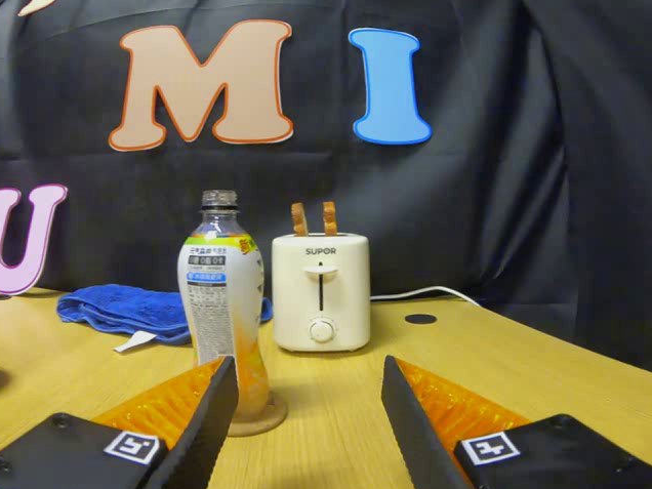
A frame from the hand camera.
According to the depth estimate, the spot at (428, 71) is 630 mm from the camera.
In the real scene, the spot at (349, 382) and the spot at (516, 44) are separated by 848 mm, point to point.
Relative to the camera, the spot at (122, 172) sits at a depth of 628 mm.
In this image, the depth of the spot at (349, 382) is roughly 323 mm.
